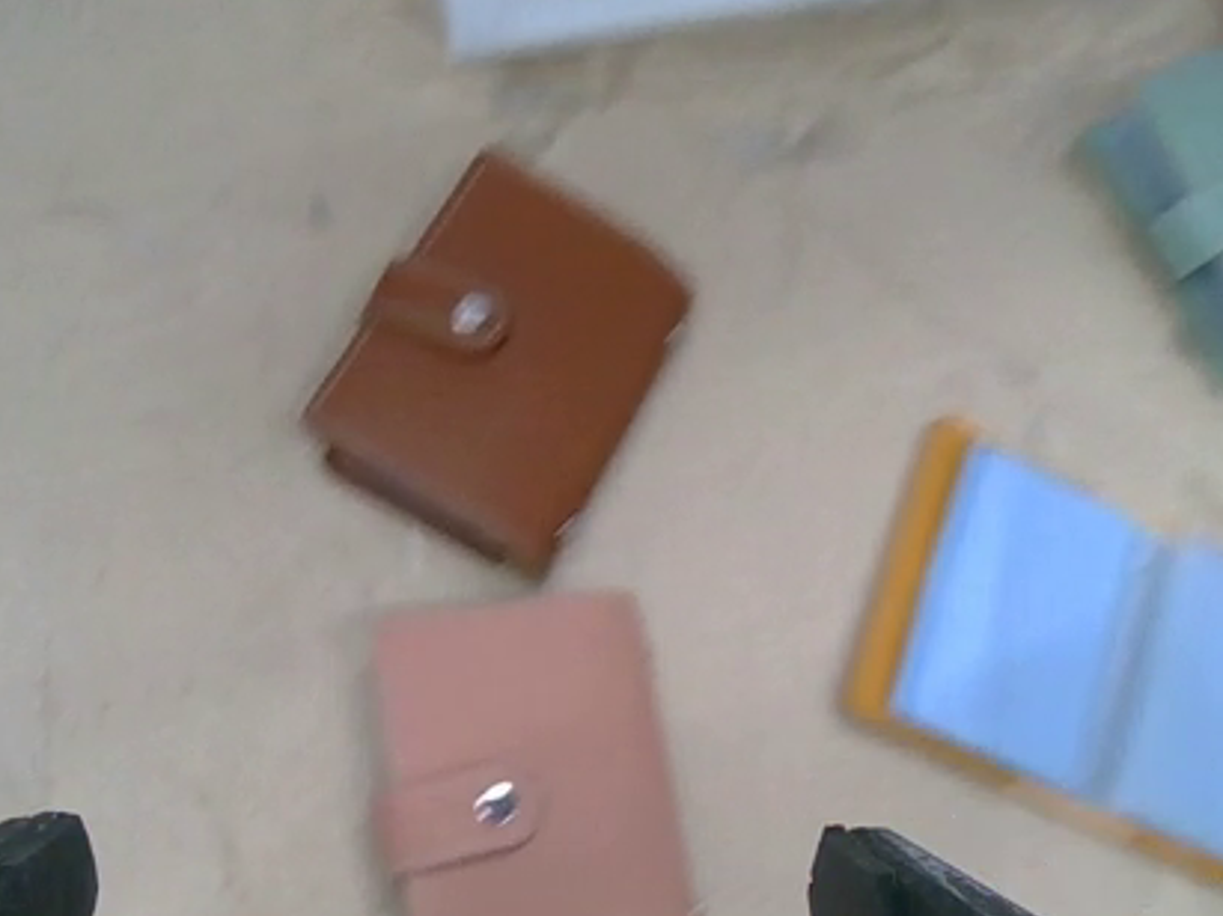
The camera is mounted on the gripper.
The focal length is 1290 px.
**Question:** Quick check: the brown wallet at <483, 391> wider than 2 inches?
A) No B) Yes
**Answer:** B) Yes

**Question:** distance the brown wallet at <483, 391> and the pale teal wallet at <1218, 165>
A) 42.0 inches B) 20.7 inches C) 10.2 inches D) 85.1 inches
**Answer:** C) 10.2 inches

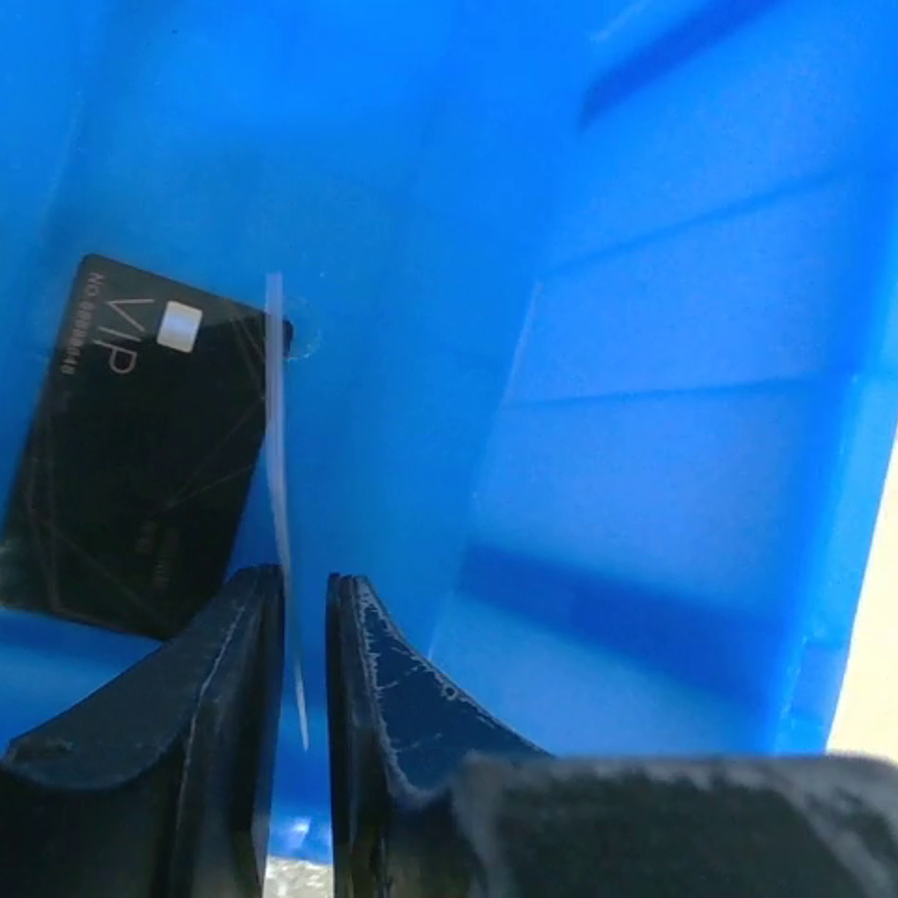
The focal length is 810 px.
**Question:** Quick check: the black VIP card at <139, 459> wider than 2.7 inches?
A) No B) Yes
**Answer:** A) No

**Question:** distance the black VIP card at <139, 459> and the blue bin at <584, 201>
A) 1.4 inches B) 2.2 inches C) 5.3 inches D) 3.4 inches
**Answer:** C) 5.3 inches

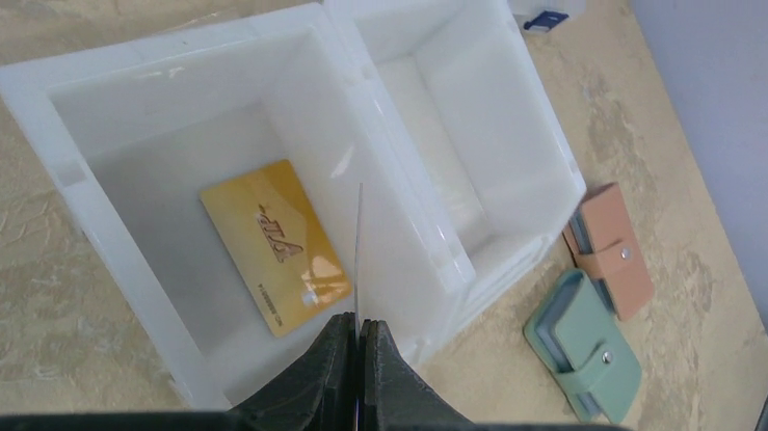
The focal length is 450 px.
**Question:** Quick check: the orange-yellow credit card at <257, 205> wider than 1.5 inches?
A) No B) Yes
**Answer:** B) Yes

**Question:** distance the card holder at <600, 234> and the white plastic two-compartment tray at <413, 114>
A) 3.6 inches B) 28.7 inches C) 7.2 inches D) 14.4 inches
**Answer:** C) 7.2 inches

